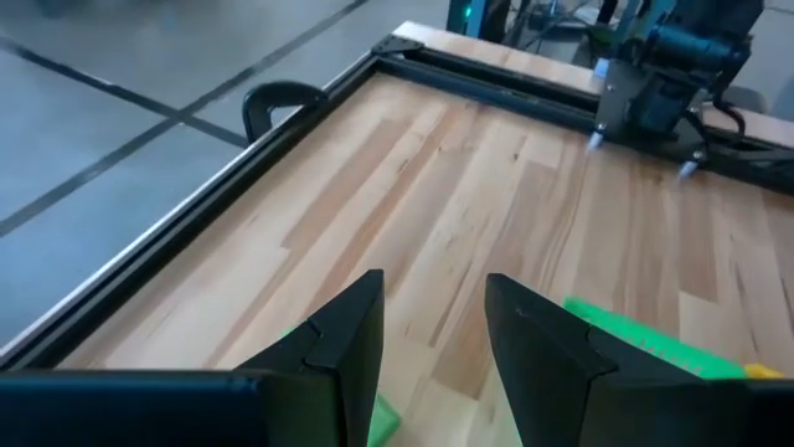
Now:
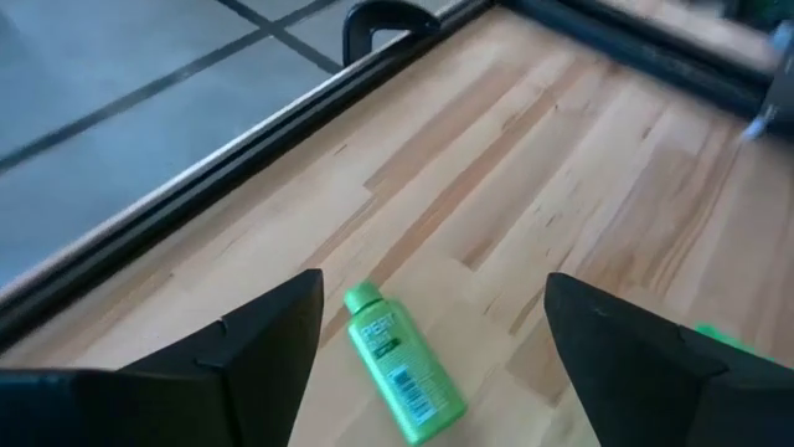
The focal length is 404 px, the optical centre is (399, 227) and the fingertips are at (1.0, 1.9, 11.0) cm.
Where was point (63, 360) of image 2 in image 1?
out of view
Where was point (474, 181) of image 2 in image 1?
[379, 223]
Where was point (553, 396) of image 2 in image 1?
[476, 392]
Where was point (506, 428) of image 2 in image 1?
[440, 429]
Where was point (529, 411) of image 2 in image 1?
[456, 411]
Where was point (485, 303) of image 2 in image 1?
[404, 325]
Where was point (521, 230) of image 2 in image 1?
[426, 256]
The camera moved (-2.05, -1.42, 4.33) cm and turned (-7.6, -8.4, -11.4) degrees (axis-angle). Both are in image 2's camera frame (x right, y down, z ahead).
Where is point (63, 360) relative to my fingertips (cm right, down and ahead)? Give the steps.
Same point in image 1: out of view, so can't triangulate
Depth by eye ~ 24.3 cm
Right of the camera ~ -20.5 cm
Down from the camera ~ 8.2 cm
Offset = (right, down, depth) - fingertips = (-20.5, 8.2, 24.3) - (1.0, 1.9, 11.0) = (-21.5, 6.3, 13.3) cm
If I closed now, would that point be between the fingertips? no
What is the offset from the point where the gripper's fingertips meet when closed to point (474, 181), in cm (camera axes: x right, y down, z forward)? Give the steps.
Same point in image 1: (379, 223)
Lens distortion: small
Without the rotation = (379, 223) rotated by (7.6, 8.4, 11.4) degrees = (445, 171)
Shift in x = 445 - 474 = -29 px
Pixels from centre = 445 - 399 = 46 px
Depth = (focal length * move right - pixels from centre * move ahead) / shift = (404 * (-2.05) - 46 * 4.33) / (-29) = (-828.2 - 199.18) / (-29) = -1027.38 / (-29) = 35.4 cm
Right of the camera = (x - centre x) * depth / focal length = (474 - 399) * 35.4 / 404 = 6.6 cm
Down from the camera = (y - centre y) * depth / focal length = (181 - 227) * 35.4 / 404 = -4.0 cm
Offset = (right, down, depth) - fingertips = (6.6, -4.0, 35.4) - (1.0, 1.9, 11.0) = (5.6, -5.9, 24.4) cm
If I closed now, would that point be between the fingertips? no
